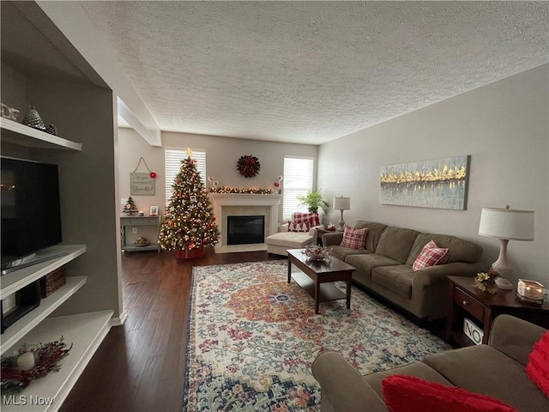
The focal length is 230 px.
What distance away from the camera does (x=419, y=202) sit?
3391 mm

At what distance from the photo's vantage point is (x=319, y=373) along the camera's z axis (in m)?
1.11

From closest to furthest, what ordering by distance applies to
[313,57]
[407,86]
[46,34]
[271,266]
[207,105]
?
[46,34] → [313,57] → [407,86] → [207,105] → [271,266]

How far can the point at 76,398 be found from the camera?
5.01ft

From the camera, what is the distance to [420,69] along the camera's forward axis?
91.5 inches

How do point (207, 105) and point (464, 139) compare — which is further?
point (207, 105)

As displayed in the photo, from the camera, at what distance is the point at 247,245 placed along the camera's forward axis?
5512mm

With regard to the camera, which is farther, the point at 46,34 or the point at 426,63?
the point at 426,63

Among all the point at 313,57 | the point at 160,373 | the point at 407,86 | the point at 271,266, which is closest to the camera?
the point at 160,373

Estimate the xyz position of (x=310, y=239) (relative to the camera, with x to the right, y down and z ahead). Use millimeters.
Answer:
(762, 708, 4773)

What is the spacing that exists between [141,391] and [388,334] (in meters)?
2.18

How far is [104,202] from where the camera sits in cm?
225

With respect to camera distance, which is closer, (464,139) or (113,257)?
(113,257)

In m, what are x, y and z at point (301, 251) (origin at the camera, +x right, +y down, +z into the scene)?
(0.41, 0.69, 3.50)

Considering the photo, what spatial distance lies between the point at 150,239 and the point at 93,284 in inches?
118

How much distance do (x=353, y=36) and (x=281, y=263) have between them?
11.8ft

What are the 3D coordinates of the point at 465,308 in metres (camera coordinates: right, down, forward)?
(1.72, 0.92, 2.06)

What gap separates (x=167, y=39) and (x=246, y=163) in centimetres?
366

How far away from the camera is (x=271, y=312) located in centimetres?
264

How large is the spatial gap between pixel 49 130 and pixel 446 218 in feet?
14.3

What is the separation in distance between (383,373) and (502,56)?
2.80 m

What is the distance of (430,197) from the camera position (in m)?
3.23

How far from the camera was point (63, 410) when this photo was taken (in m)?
1.43
